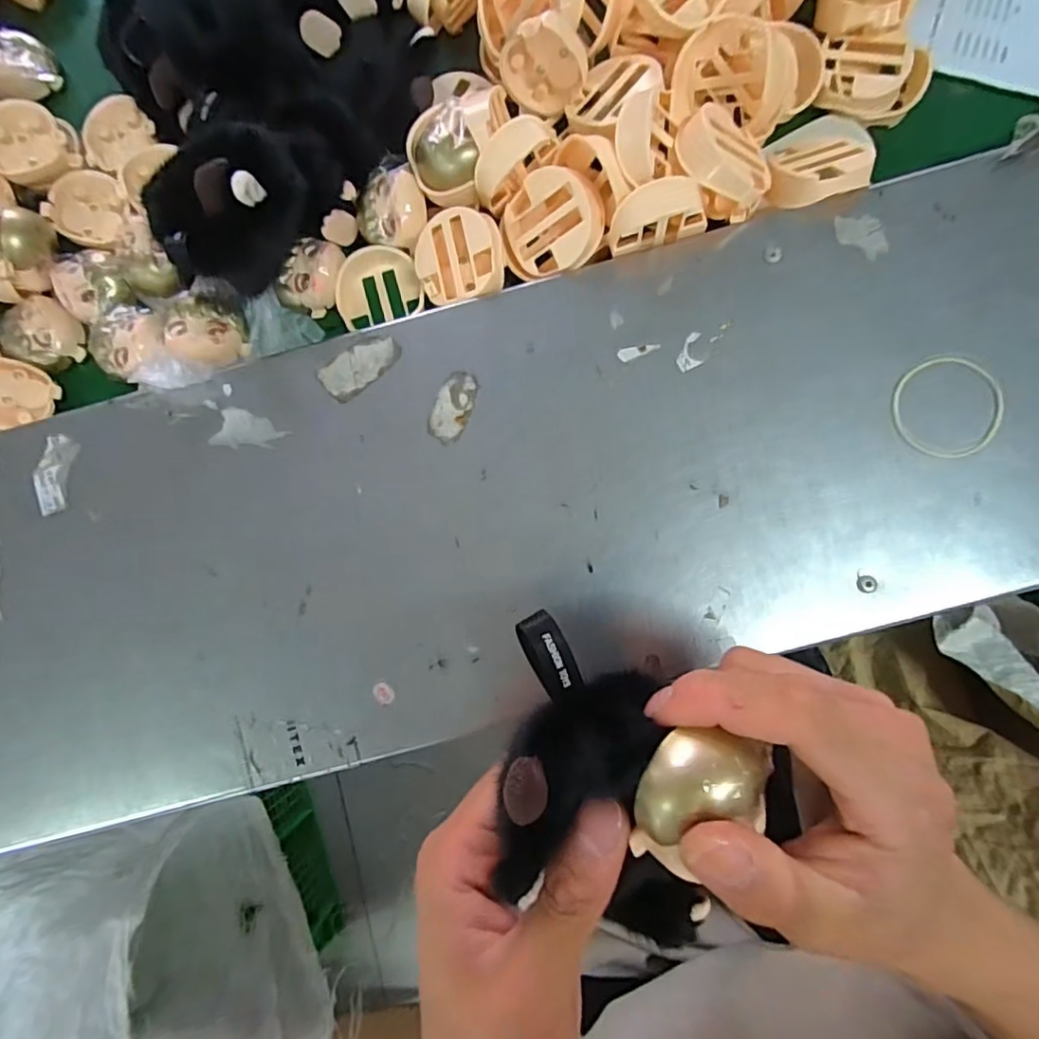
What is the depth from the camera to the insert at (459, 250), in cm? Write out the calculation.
Edge pixels: (456, 206), (456, 304)
True span across the view ~ 5.9 cm
Apparent span = 304 - 206 = 98 px
Focal length ~ 570 px
Distance = focal length * true span / apparent span = 570 * 5.9 / 98 = 34.3 cm
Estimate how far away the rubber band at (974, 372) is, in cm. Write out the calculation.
Edge pixels: (890, 408), (1005, 408)
True span across the view ~ 6.2 cm
Apparent span = 1005 - 890 = 115 px
Distance = focal length * true span / apparent span = 570 * 6.2 / 115 = 30.7 cm
